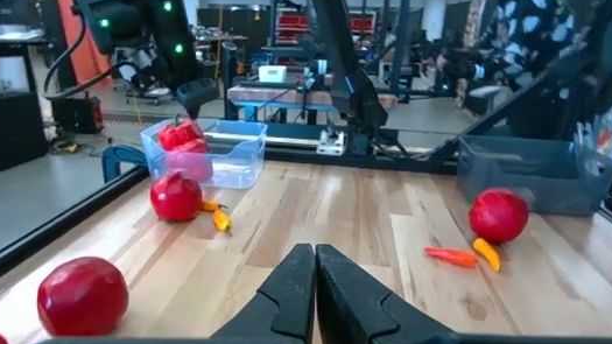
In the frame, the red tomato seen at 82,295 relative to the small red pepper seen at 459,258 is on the left.
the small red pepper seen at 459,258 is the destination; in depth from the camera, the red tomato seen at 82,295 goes farther
